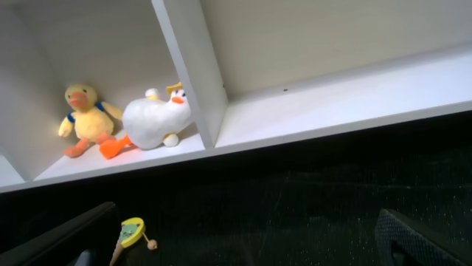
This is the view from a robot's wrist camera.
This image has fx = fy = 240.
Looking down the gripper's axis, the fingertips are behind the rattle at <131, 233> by 15.4cm.
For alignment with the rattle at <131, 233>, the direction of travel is left.
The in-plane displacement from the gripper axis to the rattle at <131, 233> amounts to 14.7cm to the left and 20.4cm down.
